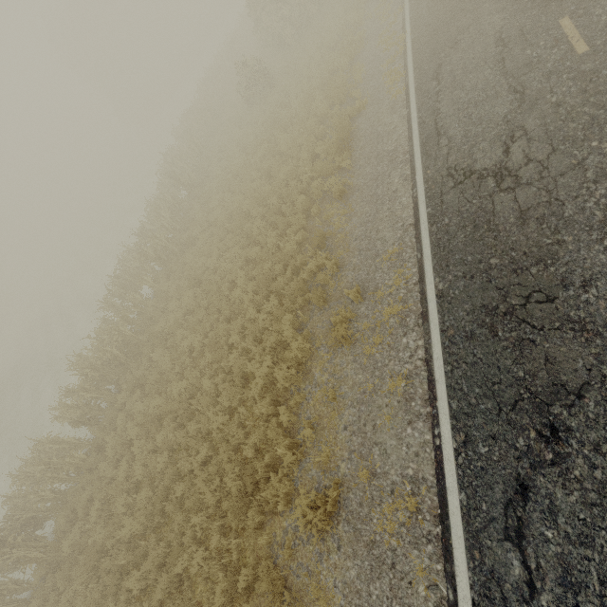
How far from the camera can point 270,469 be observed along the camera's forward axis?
6.95 metres

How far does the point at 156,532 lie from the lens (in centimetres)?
844

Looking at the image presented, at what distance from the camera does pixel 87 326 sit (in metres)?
21.3

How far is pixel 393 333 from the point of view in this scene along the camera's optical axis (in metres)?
6.63

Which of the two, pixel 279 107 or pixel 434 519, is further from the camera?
pixel 279 107

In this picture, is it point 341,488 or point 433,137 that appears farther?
point 433,137

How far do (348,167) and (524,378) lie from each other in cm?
812

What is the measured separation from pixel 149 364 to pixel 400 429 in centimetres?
1086

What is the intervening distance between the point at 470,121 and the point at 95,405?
54.5ft

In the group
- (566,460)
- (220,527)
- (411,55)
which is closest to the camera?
(566,460)

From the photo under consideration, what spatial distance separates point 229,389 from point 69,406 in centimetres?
848

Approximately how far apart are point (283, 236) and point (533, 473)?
944cm

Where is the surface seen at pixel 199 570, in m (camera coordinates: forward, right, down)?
(7.00, -2.39, 6.15)

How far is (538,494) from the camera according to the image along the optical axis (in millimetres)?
4059

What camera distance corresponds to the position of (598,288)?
461 centimetres

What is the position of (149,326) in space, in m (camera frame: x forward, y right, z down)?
(14.30, -7.26, 1.09)

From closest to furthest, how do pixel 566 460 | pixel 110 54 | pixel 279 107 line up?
pixel 566 460 → pixel 279 107 → pixel 110 54

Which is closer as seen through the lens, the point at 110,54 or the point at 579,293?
the point at 579,293
